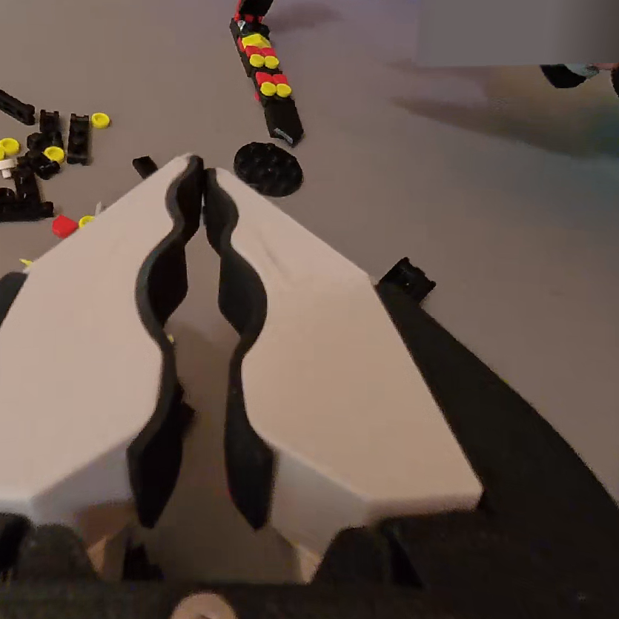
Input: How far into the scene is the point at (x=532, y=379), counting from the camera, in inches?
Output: 10.0 inches
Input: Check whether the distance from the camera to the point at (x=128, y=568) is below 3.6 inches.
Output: no
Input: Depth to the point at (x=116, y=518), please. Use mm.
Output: 71 millimeters
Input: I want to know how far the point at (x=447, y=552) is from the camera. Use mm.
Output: 67 millimeters
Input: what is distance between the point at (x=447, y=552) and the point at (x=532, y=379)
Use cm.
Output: 20.0 centimeters
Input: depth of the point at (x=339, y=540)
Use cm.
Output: 6.5 centimeters
